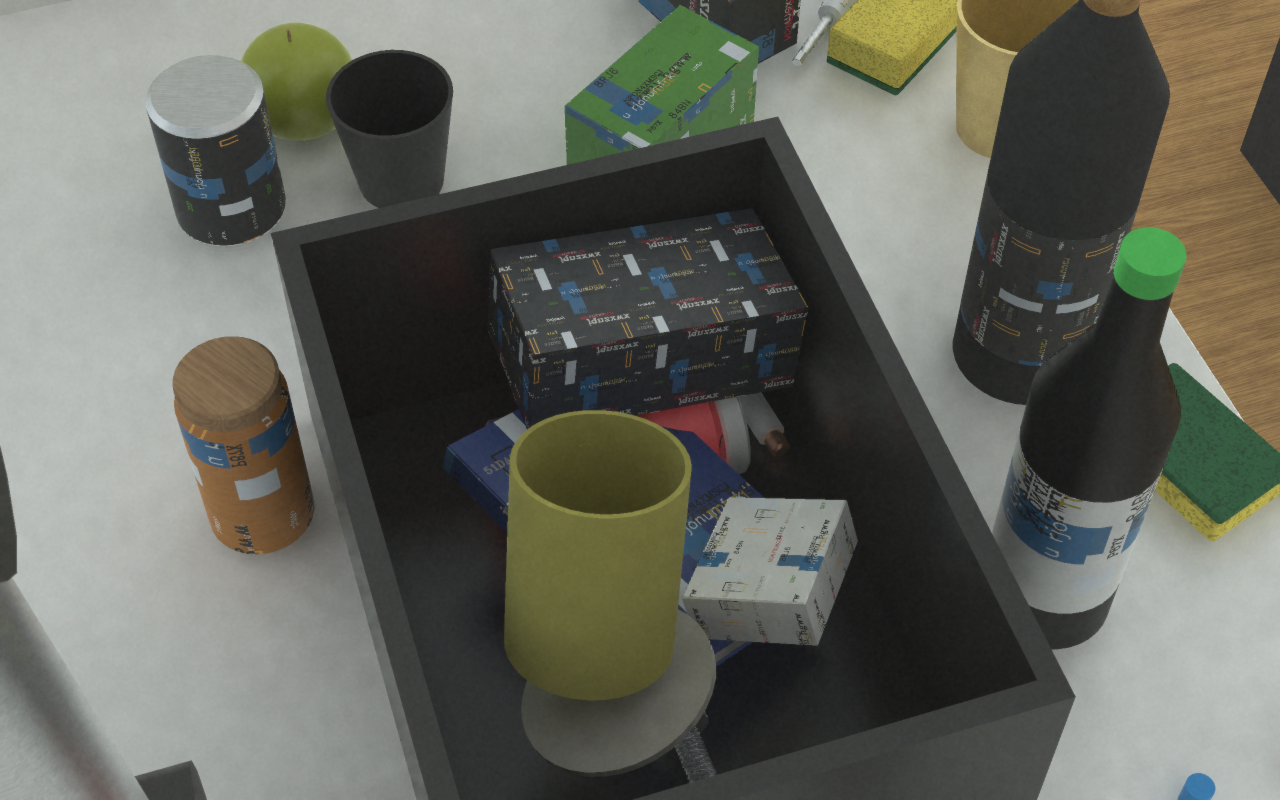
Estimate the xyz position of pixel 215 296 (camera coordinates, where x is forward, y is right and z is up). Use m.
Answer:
(1.278, -0.278, 0.068)

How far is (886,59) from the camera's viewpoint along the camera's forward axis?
1.372m

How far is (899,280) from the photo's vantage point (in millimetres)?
1288

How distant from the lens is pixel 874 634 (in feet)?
3.684

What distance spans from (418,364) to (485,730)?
0.777 ft

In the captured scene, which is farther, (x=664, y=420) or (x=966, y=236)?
(x=966, y=236)

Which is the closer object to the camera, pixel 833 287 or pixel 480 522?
pixel 833 287

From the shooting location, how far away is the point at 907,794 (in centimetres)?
93.9

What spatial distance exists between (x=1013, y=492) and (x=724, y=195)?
25.4 cm

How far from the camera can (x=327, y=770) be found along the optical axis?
1.074 m

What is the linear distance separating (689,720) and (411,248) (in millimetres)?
326

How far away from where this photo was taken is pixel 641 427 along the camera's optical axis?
95.7cm

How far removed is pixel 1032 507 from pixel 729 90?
16.38 inches

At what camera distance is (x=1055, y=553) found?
1045mm

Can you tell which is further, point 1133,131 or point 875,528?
point 875,528

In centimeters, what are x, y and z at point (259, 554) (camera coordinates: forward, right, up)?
(115.8, -22.6, -9.2)

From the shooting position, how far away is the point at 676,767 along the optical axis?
3.517 feet
